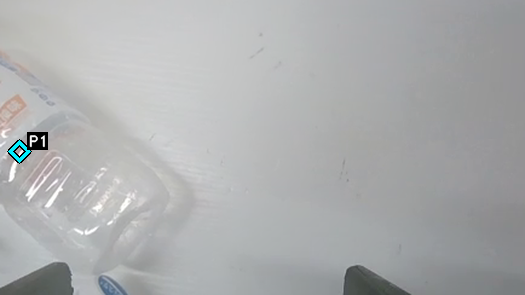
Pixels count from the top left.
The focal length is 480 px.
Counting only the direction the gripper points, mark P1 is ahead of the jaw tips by four inches.
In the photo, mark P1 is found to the left of the gripper.
